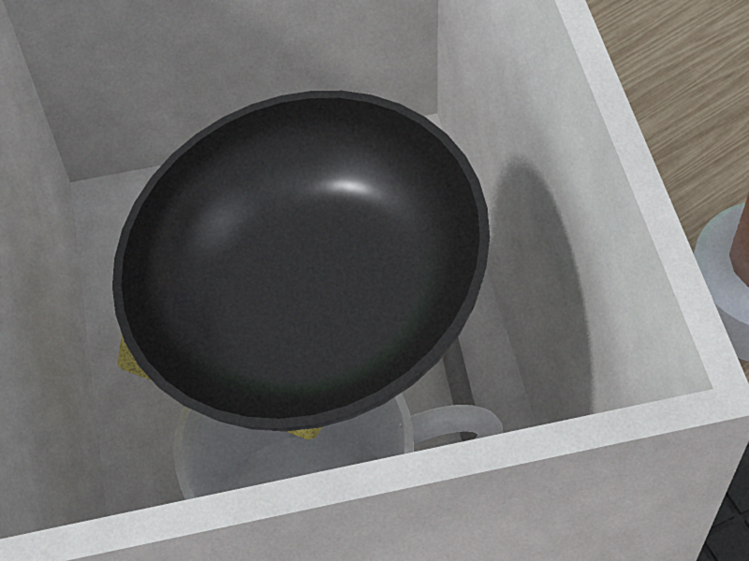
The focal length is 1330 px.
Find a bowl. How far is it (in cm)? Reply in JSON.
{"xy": [301, 260], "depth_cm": 44.0}
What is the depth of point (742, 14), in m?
0.694
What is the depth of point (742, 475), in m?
0.532
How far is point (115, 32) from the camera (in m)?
0.571
